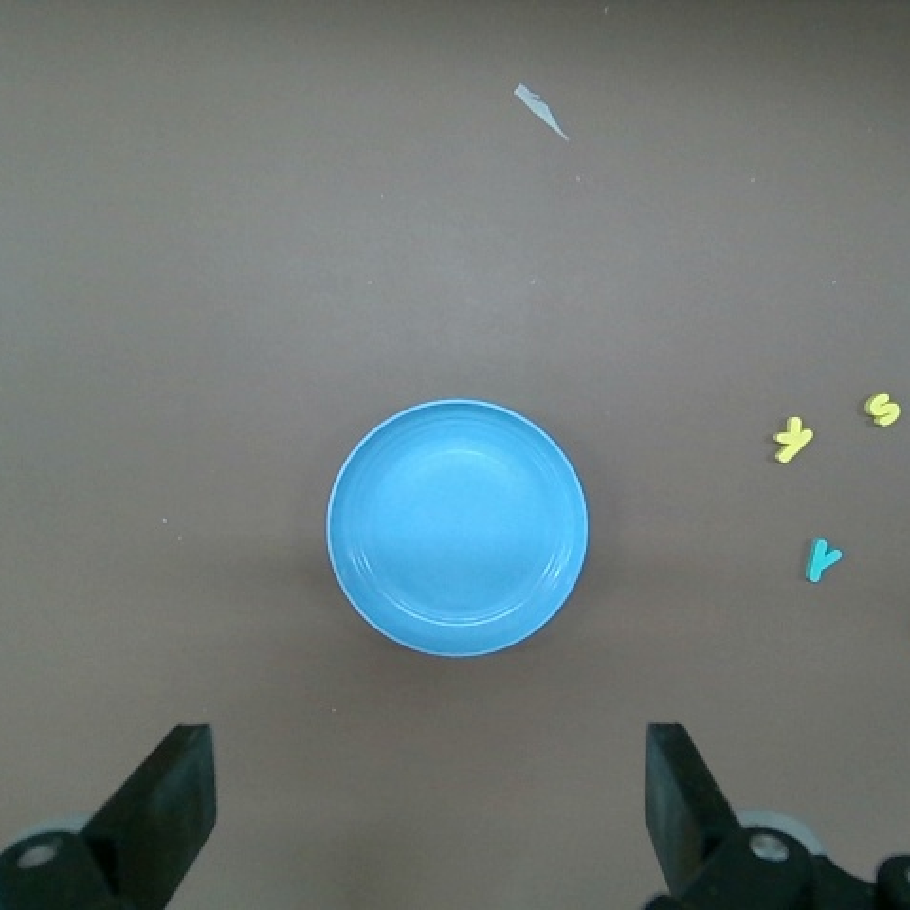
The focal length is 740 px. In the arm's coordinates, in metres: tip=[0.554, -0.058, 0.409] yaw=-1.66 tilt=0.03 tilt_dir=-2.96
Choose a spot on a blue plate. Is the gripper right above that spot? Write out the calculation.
Blue plate: at (457, 503)
Where the gripper would land: (460, 481)
Gap right in the picture: about -0.002 m
Gap up in the picture: about -0.017 m
Picture right, in the arm's axes = (cos(yaw), sin(yaw)) = (cos(-1.66), sin(-1.66)) = (-0.089, -0.996)
Picture up, in the arm's axes = (-sin(yaw), cos(yaw)) = (0.996, -0.089)
Move = gap right * picture right + gap up * picture up = -0.002 * (-0.089, -0.996) + (-0.017) * (0.996, -0.089) = (-0.017, 0.004) m
Goal = tip + move = (0.554, -0.058) + (-0.017, 0.004) = (0.537, -0.054) m
Length of the move = sqrt((-0.017)^2 + 0.004^2) = 0.017 m
Lined up (within 0.02 m)? 0.017 < 0.02, so yes
